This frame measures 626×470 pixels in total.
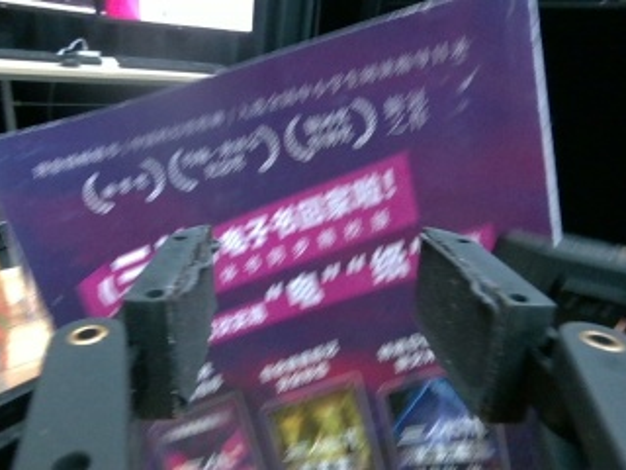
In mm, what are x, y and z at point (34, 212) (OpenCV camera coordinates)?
(-99, -8, 142)

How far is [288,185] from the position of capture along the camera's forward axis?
0.465ft

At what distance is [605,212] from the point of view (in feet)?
3.826

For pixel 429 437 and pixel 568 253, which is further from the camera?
pixel 429 437

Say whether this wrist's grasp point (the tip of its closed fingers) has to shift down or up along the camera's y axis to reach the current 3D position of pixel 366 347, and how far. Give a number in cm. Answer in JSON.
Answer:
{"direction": "down", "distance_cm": 3.2}

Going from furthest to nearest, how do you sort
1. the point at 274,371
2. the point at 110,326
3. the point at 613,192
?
the point at 613,192 > the point at 274,371 > the point at 110,326

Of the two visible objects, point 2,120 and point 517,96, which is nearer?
point 517,96

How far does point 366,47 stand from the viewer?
0.131 meters

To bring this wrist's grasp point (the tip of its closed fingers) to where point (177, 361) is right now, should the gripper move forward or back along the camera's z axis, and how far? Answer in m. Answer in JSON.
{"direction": "back", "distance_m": 0.040}

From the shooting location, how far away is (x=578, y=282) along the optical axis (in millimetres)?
134

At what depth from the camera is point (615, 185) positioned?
44.96 inches

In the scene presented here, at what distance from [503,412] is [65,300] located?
0.144 m

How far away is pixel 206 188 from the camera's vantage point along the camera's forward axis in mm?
142

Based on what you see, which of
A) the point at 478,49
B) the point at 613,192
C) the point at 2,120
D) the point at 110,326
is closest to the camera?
the point at 110,326

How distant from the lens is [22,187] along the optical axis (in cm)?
14.0

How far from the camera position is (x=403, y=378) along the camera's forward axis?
156 mm

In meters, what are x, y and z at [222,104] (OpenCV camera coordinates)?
(-0.030, -0.042, 0.136)

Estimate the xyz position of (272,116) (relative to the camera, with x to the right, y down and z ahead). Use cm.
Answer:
(-1.3, -3.8, 13.7)

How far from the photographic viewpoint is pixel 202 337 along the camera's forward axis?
9.1 centimetres

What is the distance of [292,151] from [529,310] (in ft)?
0.292

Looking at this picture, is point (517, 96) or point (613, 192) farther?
point (613, 192)

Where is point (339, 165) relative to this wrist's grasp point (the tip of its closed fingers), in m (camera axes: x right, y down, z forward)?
(0.009, -0.030, 0.025)

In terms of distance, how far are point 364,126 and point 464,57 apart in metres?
0.035

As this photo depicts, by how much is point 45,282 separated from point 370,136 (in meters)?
0.127

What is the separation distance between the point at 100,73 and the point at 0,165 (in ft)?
4.528

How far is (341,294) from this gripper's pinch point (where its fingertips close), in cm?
3.7

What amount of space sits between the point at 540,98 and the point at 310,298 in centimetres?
9.5
